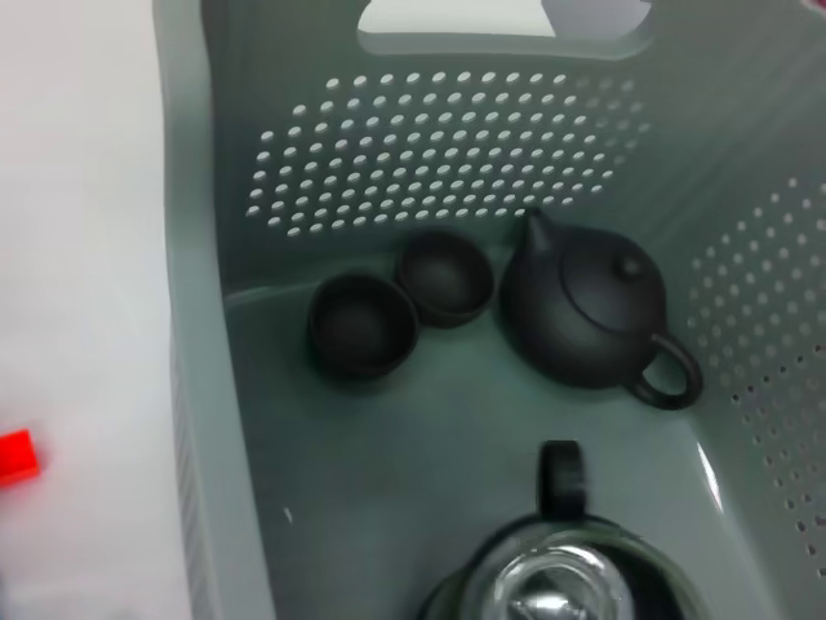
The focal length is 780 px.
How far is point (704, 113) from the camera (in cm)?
32.3
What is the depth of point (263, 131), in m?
0.28
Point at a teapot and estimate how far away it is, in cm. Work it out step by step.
Location: (584, 291)
Opposite edges: (585, 387), (631, 241)
Size in pixels = √((631 - 585)² + (387 - 241)²) = 153 px
Actual size ≈ 7.0 cm
Depth = focal length · actual size / size in pixels = 780 · 7.0 / 153 = 35.7 cm
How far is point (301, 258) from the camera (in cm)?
35.5
